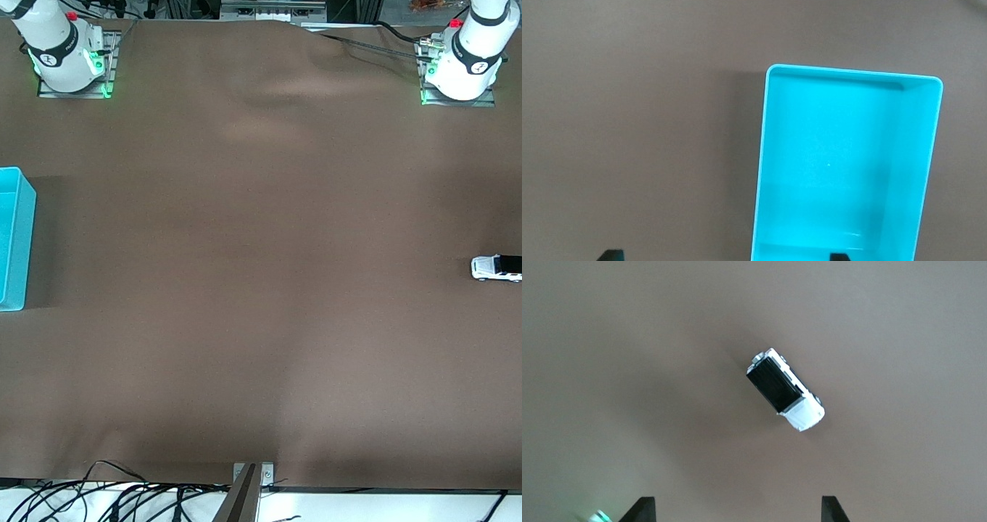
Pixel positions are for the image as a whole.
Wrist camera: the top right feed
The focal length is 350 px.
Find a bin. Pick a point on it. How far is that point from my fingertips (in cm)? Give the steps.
Where the fingertips would meet: at (729, 258), depth ≈ 16.4 cm
Bin: at (844, 176), depth ≈ 59.6 cm
Ahead = object depth - fingertip depth = 59.6 - 16.4 = 43.2 cm
Right of the fingertips ≈ 16.8 cm
Down from the fingertips ≈ 1.7 cm
Distance = √(ahead² + right² + down²) = √(43.2² + 16.8² + 1.7²) = 46.4 cm
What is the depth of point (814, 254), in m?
0.60
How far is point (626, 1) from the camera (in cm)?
54.3
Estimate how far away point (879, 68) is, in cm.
56.6
